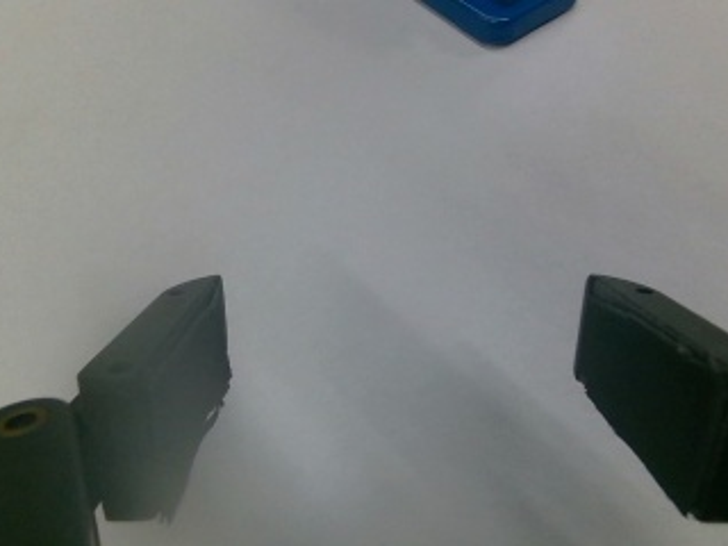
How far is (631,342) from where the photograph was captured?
8.1 centimetres

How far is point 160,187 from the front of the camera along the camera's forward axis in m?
0.175

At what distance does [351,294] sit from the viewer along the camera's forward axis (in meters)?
0.151

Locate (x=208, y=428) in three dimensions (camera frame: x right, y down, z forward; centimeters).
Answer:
(-4.3, 4.3, 13.5)

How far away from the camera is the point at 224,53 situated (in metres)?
0.205

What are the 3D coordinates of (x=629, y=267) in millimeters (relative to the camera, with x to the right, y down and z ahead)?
(79, -2, 147)

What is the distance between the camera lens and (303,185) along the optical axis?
0.171 meters

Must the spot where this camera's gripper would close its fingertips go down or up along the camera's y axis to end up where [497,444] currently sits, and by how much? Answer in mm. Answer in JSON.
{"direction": "down", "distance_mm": 38}

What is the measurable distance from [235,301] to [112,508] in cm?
9.0

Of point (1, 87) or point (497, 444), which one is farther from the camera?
point (1, 87)

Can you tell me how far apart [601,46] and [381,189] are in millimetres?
105

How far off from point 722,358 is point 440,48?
164 mm

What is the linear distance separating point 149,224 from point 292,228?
0.166 feet

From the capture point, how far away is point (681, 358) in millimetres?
70

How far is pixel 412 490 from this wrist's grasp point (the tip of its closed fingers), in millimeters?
51

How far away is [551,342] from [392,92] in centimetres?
10.9

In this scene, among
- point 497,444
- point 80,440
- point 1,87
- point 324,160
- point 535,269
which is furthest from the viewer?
point 1,87

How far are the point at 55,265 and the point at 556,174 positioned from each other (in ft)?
0.559

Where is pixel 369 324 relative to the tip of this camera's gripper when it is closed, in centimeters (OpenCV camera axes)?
(-0.5, 0.9, 3.4)

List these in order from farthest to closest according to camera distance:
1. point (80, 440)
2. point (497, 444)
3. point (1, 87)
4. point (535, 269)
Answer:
point (1, 87)
point (535, 269)
point (497, 444)
point (80, 440)

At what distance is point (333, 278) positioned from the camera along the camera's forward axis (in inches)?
6.05

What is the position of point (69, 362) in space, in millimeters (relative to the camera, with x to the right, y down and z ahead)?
(-89, 27, 148)

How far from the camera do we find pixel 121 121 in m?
0.192

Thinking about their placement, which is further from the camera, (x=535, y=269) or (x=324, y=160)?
(x=324, y=160)

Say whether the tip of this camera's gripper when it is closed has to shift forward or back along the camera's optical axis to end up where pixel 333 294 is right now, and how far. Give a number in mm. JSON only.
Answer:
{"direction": "forward", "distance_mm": 39}

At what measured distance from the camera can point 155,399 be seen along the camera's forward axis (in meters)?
0.065
